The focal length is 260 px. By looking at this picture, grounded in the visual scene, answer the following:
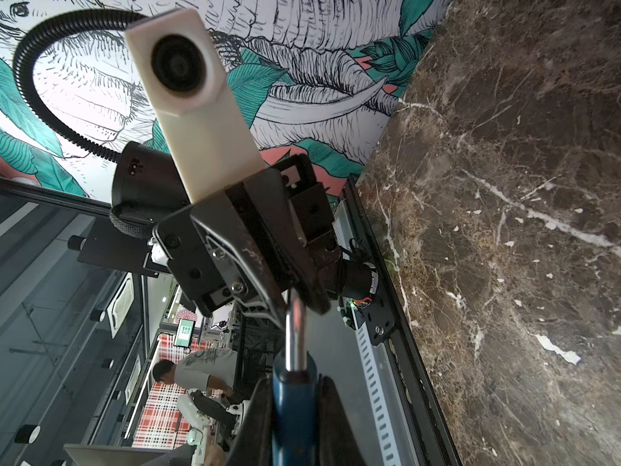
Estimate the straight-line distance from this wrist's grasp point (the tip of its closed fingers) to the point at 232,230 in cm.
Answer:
6.2

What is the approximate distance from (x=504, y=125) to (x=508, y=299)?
182 mm

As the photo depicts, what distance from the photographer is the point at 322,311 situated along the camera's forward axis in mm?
86

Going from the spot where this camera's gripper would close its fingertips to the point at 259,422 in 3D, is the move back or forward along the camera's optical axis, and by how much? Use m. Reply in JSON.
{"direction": "back", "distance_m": 0.026}

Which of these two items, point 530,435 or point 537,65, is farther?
point 537,65

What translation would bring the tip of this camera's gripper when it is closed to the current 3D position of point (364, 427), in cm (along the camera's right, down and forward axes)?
(9.3, 23.7, 32.3)

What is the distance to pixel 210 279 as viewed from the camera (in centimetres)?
15.1

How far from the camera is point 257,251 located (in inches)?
3.79

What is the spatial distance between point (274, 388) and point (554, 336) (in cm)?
25.6

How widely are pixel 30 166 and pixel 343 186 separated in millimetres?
805

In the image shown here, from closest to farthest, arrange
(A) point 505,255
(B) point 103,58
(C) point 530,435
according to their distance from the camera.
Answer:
(C) point 530,435, (A) point 505,255, (B) point 103,58

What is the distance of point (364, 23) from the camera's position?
51.8 centimetres

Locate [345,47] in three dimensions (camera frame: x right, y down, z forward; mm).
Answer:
(66, -345, 536)

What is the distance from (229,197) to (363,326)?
0.41m

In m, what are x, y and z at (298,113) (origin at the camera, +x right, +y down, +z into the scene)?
(-0.030, -0.253, 0.604)

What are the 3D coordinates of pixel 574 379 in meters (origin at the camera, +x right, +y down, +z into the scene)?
(0.196, 0.102, 0.207)

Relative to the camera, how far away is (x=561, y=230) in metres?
0.24

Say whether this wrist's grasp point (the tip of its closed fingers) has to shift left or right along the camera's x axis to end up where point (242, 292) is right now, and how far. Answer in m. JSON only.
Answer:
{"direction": "left", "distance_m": 0.030}

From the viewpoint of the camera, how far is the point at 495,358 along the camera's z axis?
26.3 cm

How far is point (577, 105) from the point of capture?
25.2 centimetres

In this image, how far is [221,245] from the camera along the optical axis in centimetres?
11.7

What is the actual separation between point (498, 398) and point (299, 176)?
0.875 feet

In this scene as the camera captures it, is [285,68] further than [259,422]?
Yes

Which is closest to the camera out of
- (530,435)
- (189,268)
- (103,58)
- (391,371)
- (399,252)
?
(189,268)

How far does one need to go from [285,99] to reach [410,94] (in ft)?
0.84

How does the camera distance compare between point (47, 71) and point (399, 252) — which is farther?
point (47, 71)

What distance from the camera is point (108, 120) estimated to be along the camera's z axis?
563 millimetres
